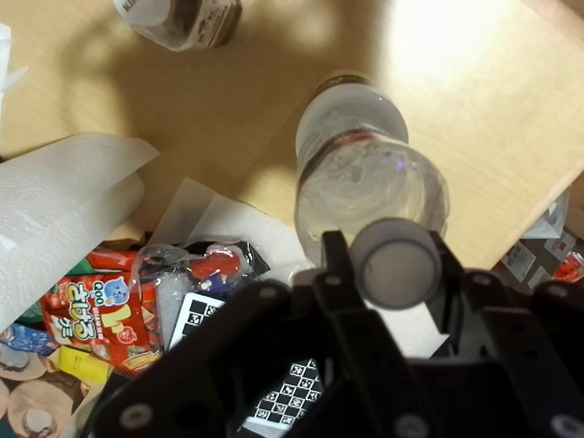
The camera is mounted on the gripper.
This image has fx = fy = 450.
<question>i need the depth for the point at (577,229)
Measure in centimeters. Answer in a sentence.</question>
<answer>Along the camera's viewing axis, the point at (577,229) is 106.0 cm out.</answer>
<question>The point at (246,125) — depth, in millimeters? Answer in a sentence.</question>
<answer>The estimated depth of the point at (246,125) from the camera is 539 mm.</answer>
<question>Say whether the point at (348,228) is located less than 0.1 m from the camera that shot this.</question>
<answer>no</answer>
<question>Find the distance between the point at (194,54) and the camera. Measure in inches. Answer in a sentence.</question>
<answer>From where the picture was taken, the point at (194,54) is about 20.2 in away.</answer>
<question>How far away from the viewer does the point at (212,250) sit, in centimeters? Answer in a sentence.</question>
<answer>In this image, the depth of the point at (212,250) is roughly 54.0 cm.</answer>
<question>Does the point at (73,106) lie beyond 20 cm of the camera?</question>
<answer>yes</answer>
